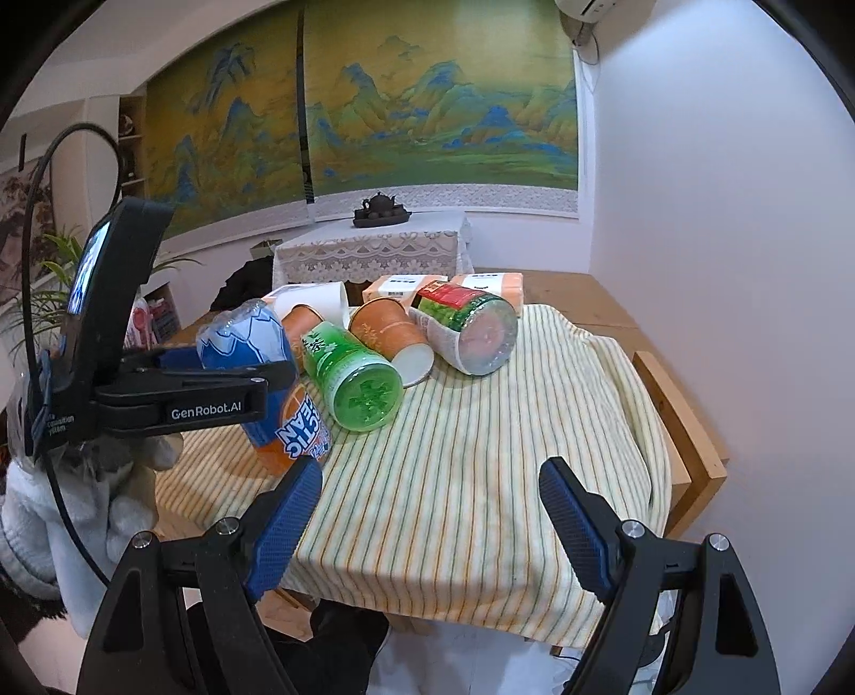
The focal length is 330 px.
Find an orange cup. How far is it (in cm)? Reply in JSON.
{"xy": [384, 326], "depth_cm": 32.6}
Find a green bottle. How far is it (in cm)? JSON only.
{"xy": [360, 387], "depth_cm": 25.8}
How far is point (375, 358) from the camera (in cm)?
26.2
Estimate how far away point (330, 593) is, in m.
0.207
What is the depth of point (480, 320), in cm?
30.7
